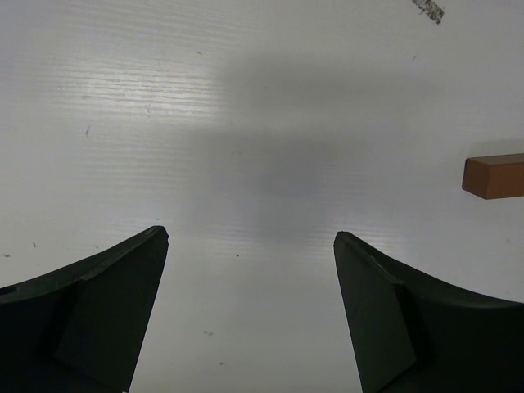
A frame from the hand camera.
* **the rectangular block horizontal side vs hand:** right
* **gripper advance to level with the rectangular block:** 9.8 cm
